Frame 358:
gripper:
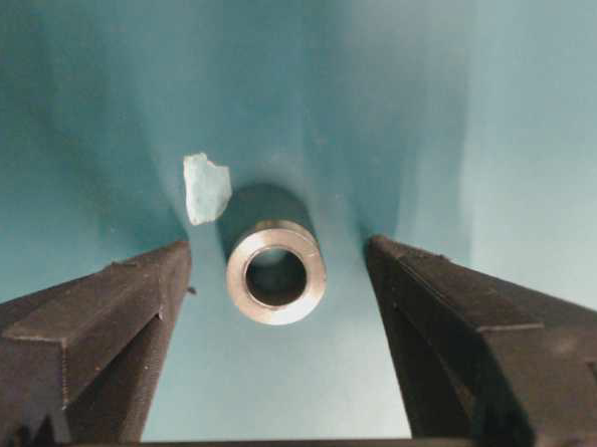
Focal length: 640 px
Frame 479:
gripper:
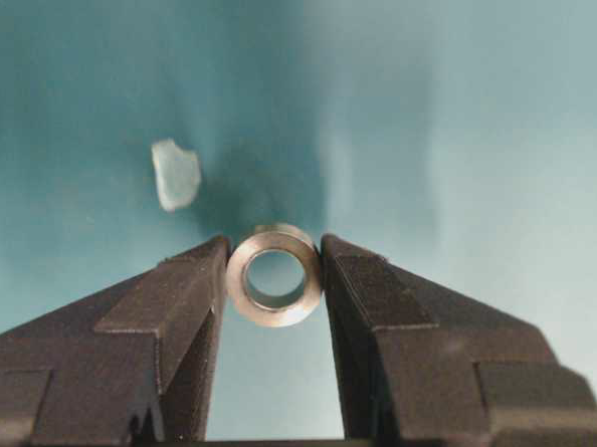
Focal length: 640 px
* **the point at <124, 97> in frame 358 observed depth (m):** 0.152
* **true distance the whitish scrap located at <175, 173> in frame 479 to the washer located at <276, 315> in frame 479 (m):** 0.048
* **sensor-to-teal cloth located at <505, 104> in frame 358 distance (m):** 0.156
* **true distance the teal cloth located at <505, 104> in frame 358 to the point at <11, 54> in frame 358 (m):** 0.118
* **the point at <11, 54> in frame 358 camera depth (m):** 0.148
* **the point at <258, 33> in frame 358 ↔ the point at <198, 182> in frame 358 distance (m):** 0.039
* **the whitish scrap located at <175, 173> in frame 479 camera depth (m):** 0.175
